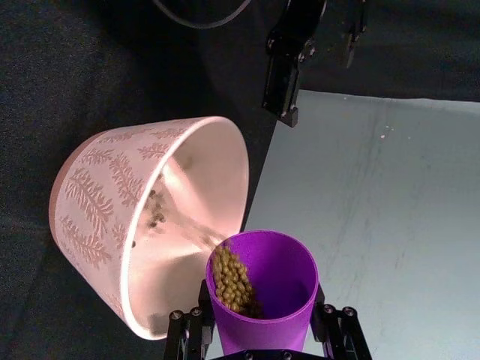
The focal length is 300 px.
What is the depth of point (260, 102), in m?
0.428
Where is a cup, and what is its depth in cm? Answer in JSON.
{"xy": [274, 273], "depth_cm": 16.4}
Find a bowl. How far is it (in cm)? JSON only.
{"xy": [91, 198], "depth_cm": 14.3}
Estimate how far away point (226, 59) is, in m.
0.314
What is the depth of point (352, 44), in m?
0.246
